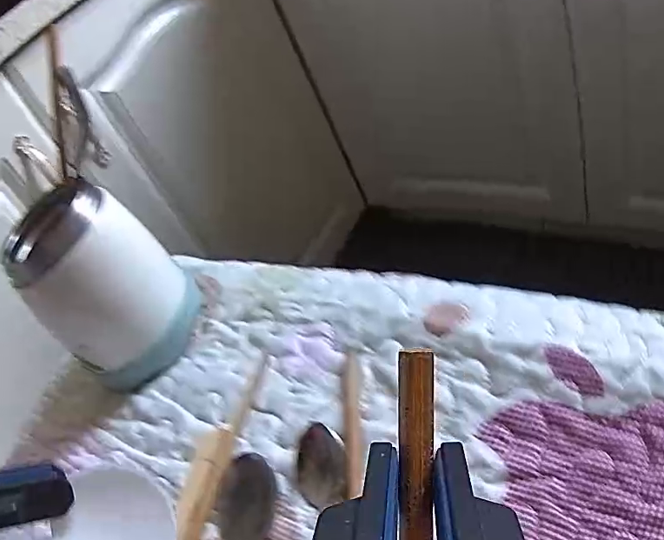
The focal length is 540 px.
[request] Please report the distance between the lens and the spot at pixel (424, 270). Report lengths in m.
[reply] ~1.012 m.
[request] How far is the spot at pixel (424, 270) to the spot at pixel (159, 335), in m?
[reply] ~0.725 m.
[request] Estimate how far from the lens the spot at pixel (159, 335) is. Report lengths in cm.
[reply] ~35.1 cm.
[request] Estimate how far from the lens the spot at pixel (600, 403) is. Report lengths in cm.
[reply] ~22.3 cm.
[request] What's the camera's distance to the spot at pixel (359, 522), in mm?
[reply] ~88 mm.
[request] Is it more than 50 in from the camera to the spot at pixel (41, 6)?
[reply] No.
